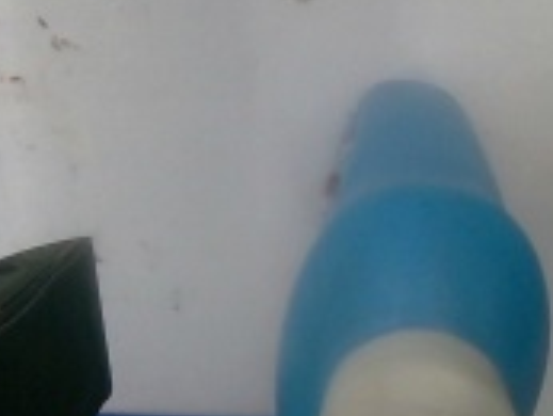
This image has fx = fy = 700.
Tell me how far into the scene the point at (516, 385) sits, measured from the camera.
120 millimetres from the camera.
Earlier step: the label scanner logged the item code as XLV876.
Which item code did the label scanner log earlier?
The label scanner logged the item code XLV876.
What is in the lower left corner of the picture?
A dark, angular object
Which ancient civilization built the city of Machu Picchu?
The Inca
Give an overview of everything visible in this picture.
The view is blurry and shows a pale, whitish surface with a few small dark specks and marks. A rounded blue shape with a whitish part at the bottom edge comes in on one side, and a dark, angular shape sits in the opposite lower corner. A thin strip of blue also runs along the bottom edge.
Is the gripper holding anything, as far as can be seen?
Nothing clearly visible
So how far away from us is the point at (292, 14) in this picture?
The depth is 271 millimetres.
Of the spot at (417, 308) and the point at (62, 174), which one is farther from the camera?
The point at (62, 174) sits farther back.
